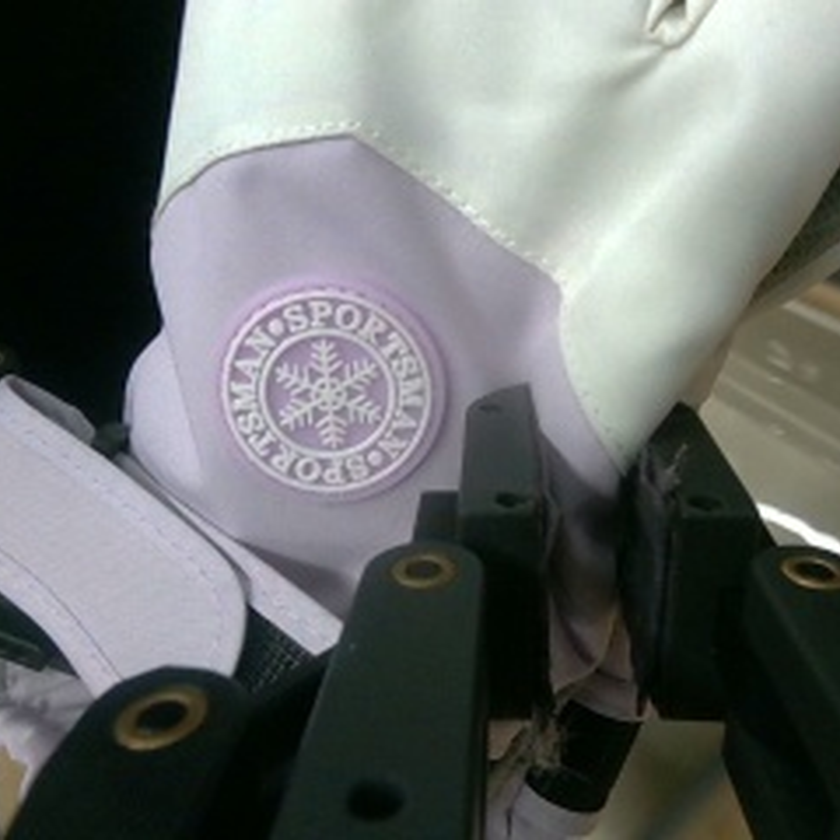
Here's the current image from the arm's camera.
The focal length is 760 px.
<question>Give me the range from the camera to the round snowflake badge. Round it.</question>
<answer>9 centimetres</answer>
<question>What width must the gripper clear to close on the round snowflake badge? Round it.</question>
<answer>3 centimetres</answer>
